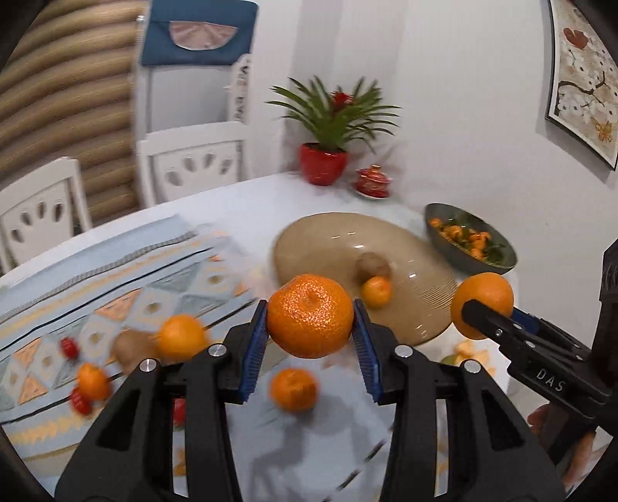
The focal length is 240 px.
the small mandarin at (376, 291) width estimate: 4.7 centimetres
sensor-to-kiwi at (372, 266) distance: 35.6 centimetres
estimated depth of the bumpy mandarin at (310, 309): 10.4 centimetres
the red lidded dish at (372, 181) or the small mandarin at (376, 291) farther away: the red lidded dish
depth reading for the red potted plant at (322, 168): 66.5 centimetres
